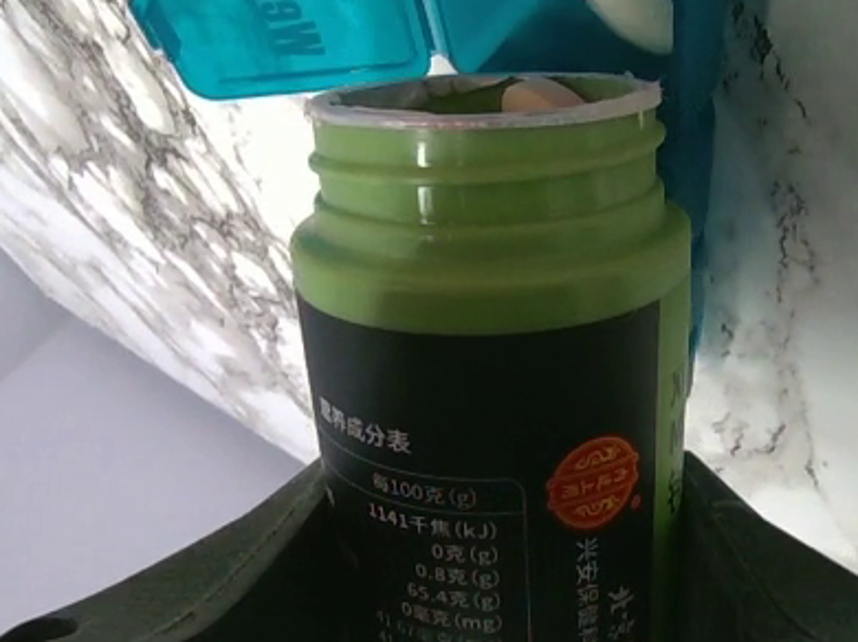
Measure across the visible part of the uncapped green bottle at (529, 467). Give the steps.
Physical size ≈ 4.6 cm
Opposite edges: (324, 467), (683, 467)
Apparent size = 683 - 324 = 359 px
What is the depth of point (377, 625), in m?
0.112
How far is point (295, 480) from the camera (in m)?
0.119
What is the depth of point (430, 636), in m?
0.108
